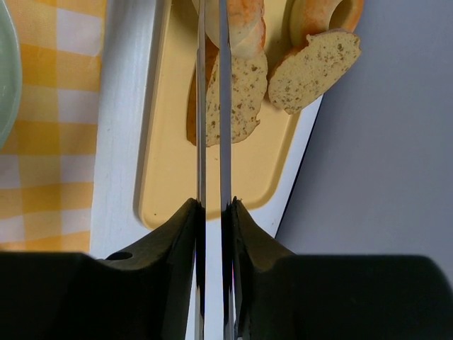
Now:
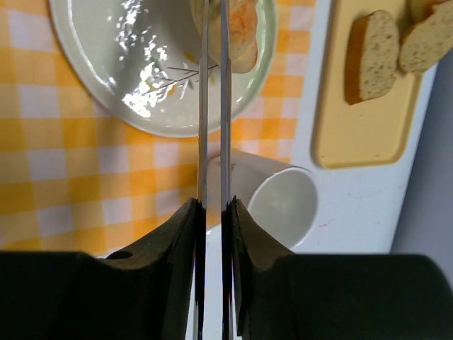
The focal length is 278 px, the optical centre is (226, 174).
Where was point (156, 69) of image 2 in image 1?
out of view
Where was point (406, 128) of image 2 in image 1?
[279, 167]
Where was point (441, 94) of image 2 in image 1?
[325, 127]
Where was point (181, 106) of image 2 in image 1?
out of view
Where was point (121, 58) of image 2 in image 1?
out of view
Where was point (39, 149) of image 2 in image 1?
out of view
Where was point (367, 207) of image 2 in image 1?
hidden
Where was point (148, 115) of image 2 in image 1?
out of view
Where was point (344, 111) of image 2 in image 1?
[188, 157]
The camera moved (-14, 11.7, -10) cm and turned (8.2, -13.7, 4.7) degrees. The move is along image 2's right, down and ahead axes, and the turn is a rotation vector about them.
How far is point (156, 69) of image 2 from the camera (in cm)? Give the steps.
In image 1: out of view, so can't triangulate
Estimated depth ≈ 25.4 cm
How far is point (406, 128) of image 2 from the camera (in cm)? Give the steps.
In image 1: (279, 167)
Lens distortion: small
With the camera's turn undone = (279, 167) rotated by (-8.2, 13.7, -4.7) degrees = (354, 201)
Shift in y = 201 − 128 = 73 px
Pixels from centre = 201 − 174 = 27 px
Depth = (focal length × move down − pixels from centre × move ahead) ÷ shift = (278 × 11.7 − 27 × (-10)) ÷ 73 = (3252.6 − (-270)) ÷ 73 = 3522.6 ÷ 73 = 48.3 cm
